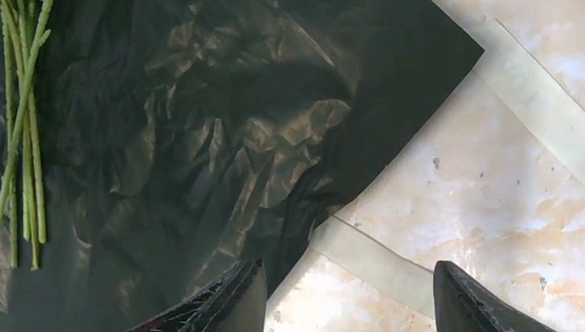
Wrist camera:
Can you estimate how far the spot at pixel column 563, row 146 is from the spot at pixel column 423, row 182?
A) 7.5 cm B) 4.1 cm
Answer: A) 7.5 cm
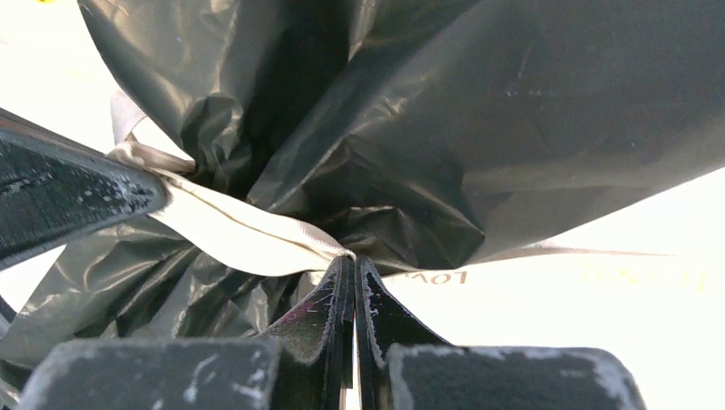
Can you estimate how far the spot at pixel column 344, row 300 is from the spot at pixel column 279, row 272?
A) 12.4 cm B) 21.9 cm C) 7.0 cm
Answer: C) 7.0 cm
